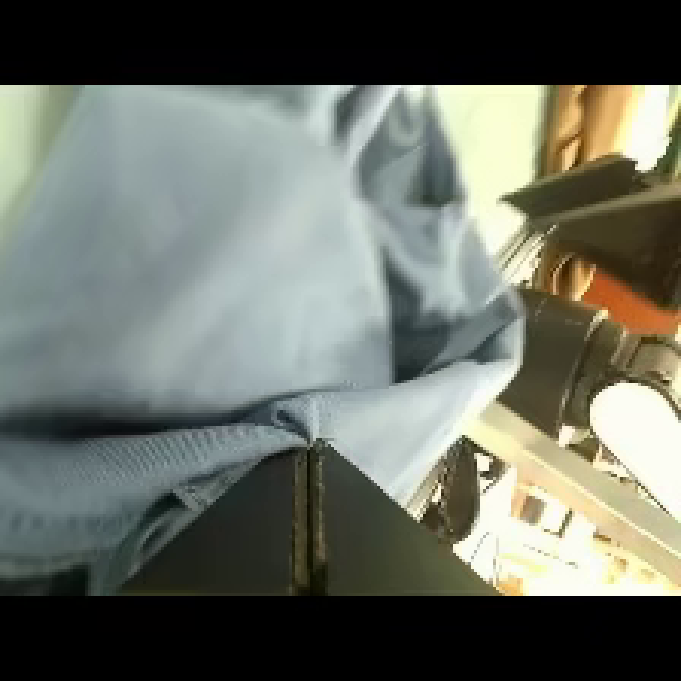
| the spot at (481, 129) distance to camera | 0.45 m |
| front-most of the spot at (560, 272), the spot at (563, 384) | the spot at (563, 384) |
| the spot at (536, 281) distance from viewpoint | 0.65 m |
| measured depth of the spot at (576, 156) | 0.59 m |
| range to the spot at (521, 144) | 0.53 m |
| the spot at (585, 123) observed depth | 0.57 m |
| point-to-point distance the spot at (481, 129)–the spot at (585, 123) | 0.17 m |
